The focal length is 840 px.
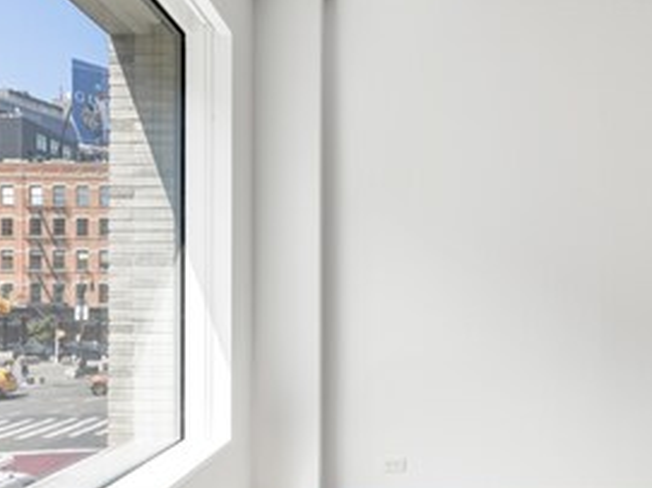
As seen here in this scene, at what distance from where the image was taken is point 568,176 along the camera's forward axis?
4760 mm

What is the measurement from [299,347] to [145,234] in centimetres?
136

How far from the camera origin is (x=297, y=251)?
464 centimetres

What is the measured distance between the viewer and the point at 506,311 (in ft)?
15.5

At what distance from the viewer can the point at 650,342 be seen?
4631mm

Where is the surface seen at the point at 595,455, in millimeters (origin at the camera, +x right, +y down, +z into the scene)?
(1558, 1223, 4627)

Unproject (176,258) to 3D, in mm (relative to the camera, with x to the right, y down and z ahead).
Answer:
(-670, 73, 3958)

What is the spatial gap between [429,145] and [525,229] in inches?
29.2

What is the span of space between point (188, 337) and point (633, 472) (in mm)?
2624

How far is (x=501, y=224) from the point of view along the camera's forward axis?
4765mm

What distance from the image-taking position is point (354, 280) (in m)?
4.84

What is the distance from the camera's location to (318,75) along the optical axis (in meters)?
4.70

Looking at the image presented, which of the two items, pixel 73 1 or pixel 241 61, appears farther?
pixel 241 61

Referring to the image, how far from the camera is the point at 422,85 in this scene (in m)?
4.89

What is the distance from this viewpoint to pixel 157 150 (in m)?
3.73

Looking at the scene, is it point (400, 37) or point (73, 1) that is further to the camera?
point (400, 37)

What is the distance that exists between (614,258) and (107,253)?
291 centimetres

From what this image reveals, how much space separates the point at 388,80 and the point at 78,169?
246 cm

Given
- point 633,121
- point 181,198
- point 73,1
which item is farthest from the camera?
point 633,121

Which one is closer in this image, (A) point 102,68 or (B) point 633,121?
(A) point 102,68

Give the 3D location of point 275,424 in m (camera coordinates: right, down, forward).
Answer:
(-0.27, 0.99, 4.60)

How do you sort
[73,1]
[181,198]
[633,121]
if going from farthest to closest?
[633,121], [181,198], [73,1]

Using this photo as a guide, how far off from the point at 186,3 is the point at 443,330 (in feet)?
7.23
